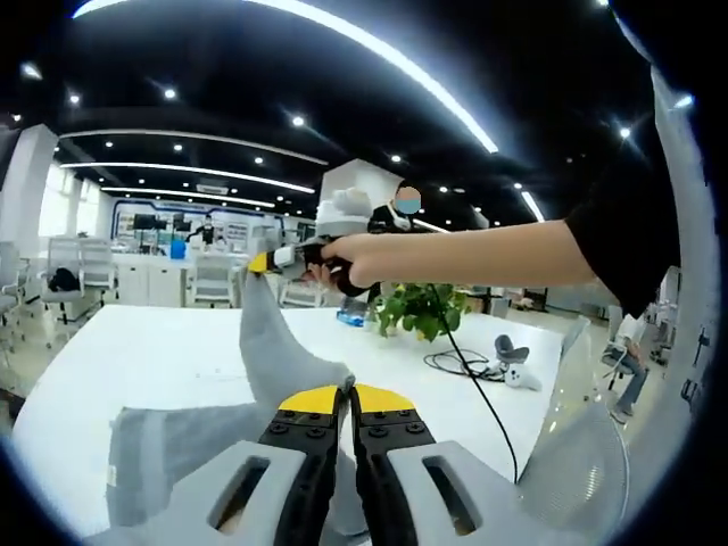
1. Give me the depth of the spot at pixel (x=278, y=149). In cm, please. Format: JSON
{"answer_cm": 355.4}
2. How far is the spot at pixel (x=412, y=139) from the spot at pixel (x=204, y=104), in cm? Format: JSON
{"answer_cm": 304.5}
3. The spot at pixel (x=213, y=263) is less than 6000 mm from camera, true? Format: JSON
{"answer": true}
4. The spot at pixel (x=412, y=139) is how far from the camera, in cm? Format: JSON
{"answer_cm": 302.4}
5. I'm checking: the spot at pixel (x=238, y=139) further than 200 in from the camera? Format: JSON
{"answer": false}
